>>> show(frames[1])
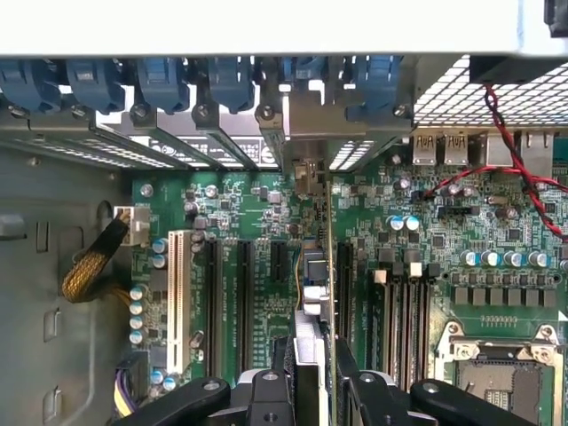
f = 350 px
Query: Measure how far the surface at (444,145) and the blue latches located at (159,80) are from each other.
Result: 0.164 m.
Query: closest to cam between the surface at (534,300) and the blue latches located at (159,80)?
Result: The blue latches located at (159,80).
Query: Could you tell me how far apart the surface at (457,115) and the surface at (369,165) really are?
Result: 0.062 m.
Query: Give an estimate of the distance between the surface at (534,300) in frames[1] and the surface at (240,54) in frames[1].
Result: 0.224 m.
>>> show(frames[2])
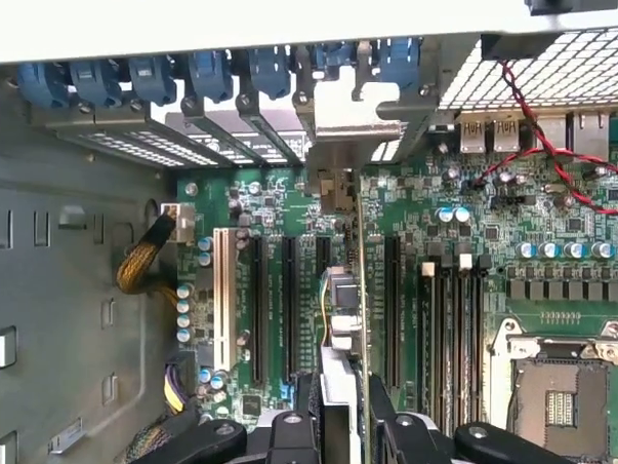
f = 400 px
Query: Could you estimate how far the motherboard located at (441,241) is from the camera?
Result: 0.240 m.
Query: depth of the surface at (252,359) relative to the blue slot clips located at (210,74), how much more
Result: 0.123 m.
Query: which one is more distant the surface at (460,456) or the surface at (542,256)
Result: The surface at (542,256).
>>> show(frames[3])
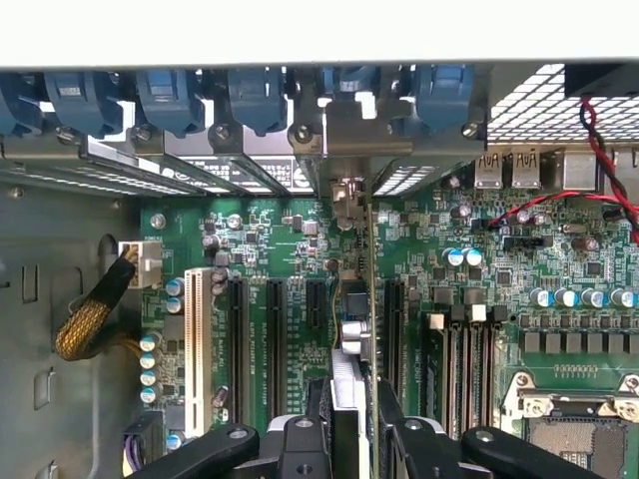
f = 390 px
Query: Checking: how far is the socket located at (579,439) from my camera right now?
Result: 0.202 m.
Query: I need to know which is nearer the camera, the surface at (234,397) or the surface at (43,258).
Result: The surface at (43,258).
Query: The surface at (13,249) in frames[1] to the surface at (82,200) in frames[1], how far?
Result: 0.050 m.
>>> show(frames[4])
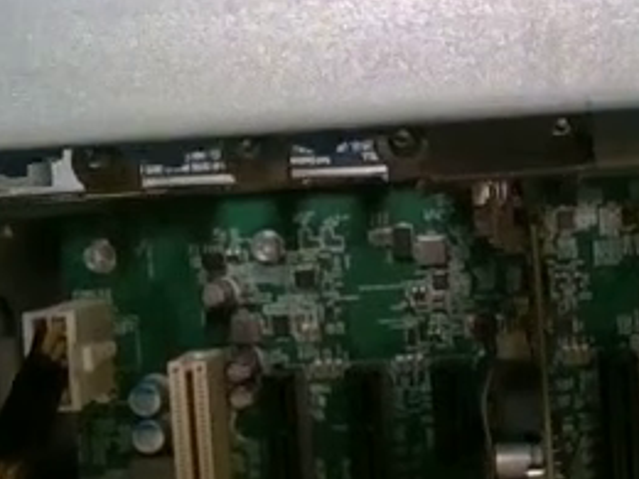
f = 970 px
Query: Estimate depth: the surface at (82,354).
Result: 0.232 m.
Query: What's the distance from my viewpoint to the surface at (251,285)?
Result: 0.247 m.
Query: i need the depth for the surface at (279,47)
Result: 0.087 m.
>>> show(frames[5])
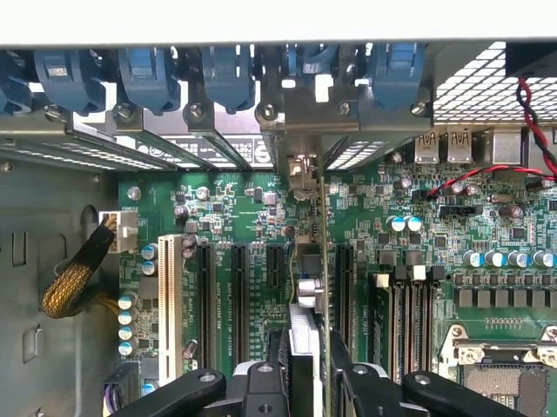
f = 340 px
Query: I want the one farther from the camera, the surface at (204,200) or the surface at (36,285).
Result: The surface at (204,200).
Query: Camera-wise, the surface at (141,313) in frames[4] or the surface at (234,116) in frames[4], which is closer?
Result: The surface at (234,116) in frames[4].
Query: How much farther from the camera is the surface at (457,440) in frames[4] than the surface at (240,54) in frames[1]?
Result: 0.167 m.
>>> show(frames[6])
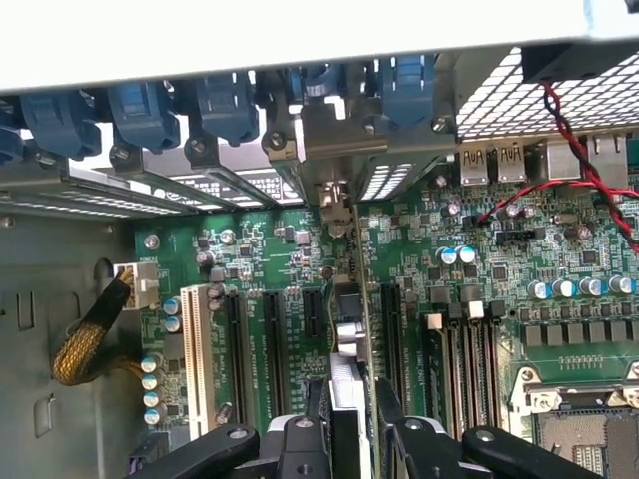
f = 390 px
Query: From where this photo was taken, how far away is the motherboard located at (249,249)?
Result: 0.211 m.
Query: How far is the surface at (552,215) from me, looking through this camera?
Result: 0.203 m.
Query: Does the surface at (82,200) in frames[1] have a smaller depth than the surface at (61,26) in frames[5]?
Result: No.
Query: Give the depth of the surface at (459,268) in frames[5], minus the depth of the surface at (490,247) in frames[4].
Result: -0.032 m.
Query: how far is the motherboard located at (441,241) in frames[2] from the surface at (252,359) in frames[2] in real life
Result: 0.137 m.
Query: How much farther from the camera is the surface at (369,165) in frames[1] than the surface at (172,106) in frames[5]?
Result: 0.127 m.
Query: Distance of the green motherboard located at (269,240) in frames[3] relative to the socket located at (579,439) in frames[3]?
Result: 0.193 m.
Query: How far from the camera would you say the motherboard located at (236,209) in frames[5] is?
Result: 0.206 m.
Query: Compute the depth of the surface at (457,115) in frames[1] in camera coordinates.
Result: 0.164 m.
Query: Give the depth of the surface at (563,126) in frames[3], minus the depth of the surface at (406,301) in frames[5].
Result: -0.056 m.
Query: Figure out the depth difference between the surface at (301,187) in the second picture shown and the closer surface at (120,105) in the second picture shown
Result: 0.104 m.
